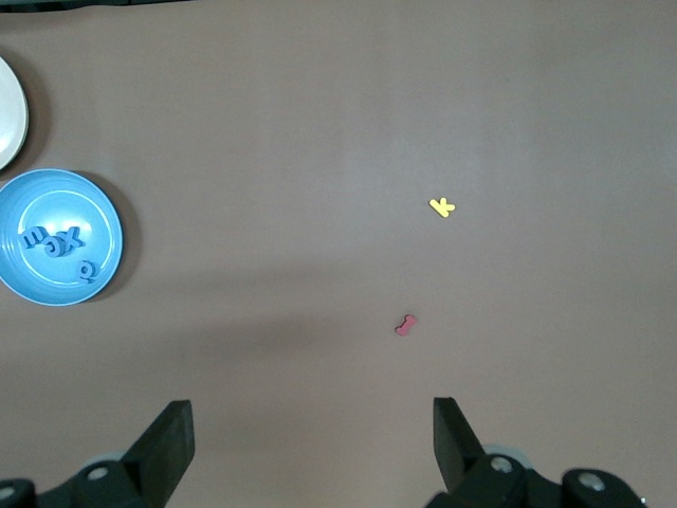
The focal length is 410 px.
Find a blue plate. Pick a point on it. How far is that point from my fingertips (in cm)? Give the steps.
Where the fingertips would meet: at (313, 404), depth: about 16.4 cm
Blue plate: at (59, 224), depth: about 60.2 cm
Ahead = object depth - fingertip depth = 60.2 - 16.4 = 43.8 cm
Right of the fingertips: about -40.6 cm
Down from the fingertips: about -10.5 cm
Distance = sqrt(ahead^2 + right^2 + down^2) = sqrt(43.8^2 + (-40.6)^2 + (-10.5)^2) = 60.6 cm
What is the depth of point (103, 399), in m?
0.629
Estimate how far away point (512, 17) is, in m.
0.576
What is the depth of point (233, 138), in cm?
59.3
